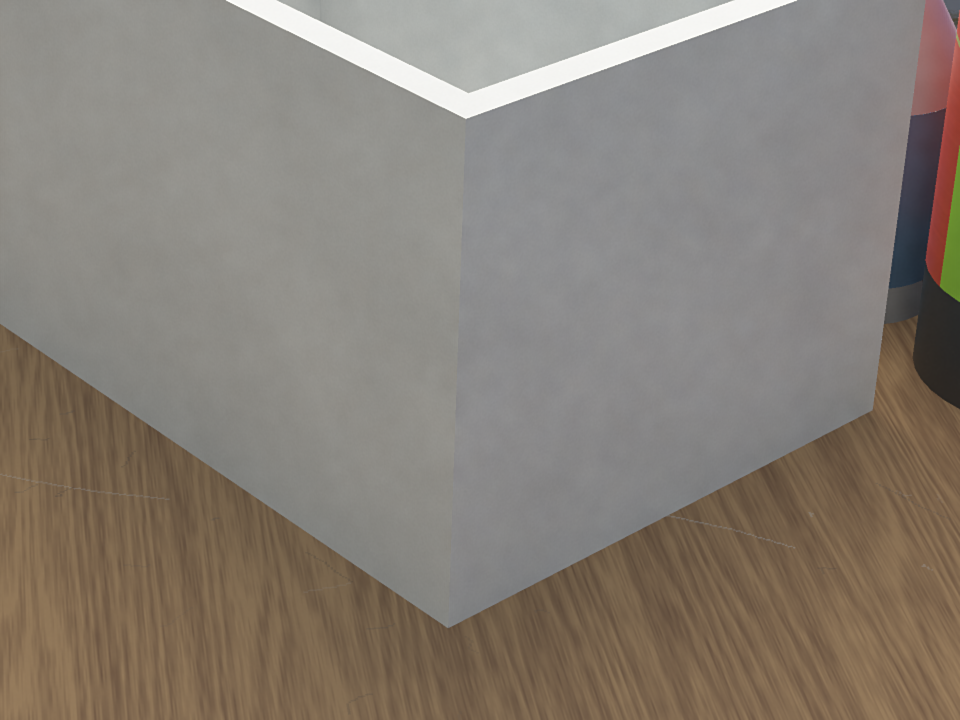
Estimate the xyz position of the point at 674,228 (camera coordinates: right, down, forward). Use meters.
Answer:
(0.059, -0.040, 0.786)

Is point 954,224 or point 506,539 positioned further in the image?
point 954,224

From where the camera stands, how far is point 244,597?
79.8cm

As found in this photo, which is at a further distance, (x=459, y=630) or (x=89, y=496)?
(x=89, y=496)

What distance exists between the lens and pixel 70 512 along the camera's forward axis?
0.835m

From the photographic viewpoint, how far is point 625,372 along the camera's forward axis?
0.798 metres

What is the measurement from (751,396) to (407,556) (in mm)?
135

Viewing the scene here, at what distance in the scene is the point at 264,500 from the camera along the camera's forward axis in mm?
843

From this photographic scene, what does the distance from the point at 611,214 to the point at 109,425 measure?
0.699ft

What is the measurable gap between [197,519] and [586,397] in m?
0.137

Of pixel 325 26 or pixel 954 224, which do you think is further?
pixel 954 224

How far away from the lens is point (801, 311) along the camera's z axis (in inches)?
33.53

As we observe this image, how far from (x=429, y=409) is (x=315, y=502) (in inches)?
3.10

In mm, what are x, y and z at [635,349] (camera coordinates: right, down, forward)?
(48, -3, 797)

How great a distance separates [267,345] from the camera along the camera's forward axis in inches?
31.94

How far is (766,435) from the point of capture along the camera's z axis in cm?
86.7

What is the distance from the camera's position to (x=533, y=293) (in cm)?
75.2

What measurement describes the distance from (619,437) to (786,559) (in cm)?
6.9

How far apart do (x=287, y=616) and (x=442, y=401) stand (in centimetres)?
9.0

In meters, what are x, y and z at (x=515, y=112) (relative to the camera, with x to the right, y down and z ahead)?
(0.010, -0.068, 0.715)

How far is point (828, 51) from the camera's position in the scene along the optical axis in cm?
80.4
